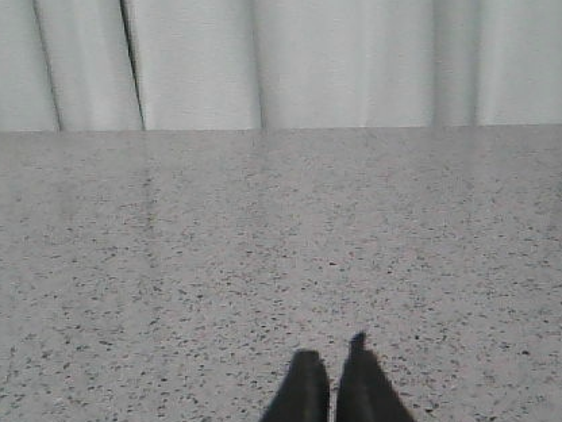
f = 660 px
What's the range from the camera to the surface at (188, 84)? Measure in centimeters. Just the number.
59.9

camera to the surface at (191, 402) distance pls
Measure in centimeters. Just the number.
26.0

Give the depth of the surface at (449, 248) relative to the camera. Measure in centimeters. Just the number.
37.1

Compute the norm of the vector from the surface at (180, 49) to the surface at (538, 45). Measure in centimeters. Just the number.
31.6

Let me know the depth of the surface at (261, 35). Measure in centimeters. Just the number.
61.6

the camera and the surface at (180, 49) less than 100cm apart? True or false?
True

